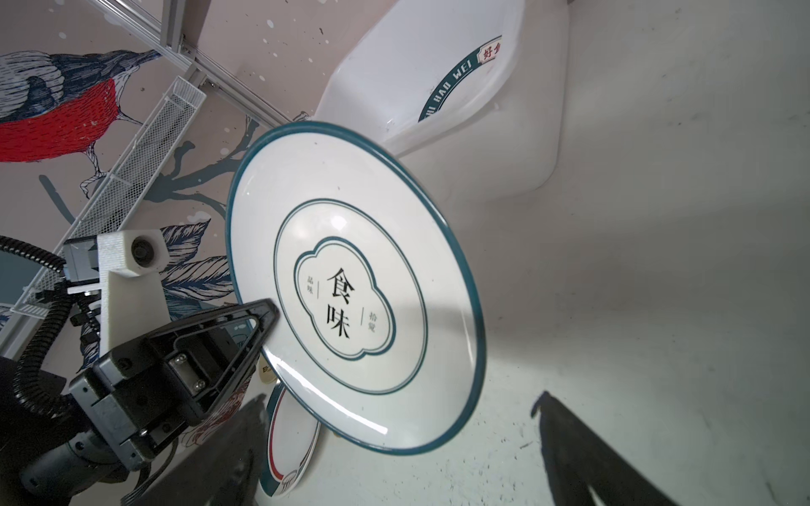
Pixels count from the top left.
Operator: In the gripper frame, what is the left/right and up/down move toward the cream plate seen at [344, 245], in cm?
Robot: left: 2.9, up: 2.3
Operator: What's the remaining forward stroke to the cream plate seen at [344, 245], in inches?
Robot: 2.8
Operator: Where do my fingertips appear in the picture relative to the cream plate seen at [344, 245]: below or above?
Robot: below
